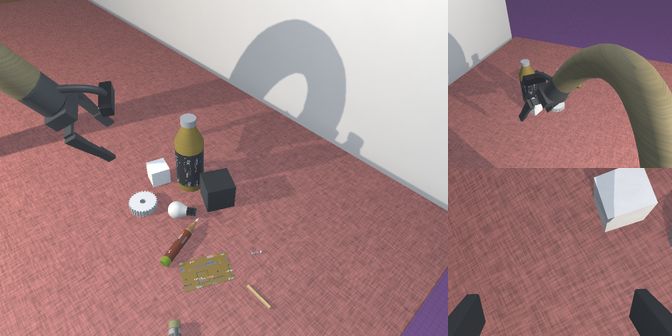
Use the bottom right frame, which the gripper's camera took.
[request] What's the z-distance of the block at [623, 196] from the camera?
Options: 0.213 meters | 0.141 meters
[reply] 0.141 meters
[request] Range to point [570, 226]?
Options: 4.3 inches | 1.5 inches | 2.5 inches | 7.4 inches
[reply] 7.4 inches
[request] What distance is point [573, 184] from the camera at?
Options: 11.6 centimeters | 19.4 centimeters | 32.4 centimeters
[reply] 19.4 centimeters
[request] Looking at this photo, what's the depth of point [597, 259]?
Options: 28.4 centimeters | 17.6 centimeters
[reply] 17.6 centimeters
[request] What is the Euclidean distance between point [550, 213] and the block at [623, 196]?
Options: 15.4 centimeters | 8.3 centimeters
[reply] 8.3 centimeters
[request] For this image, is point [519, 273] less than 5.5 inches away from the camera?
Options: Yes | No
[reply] No
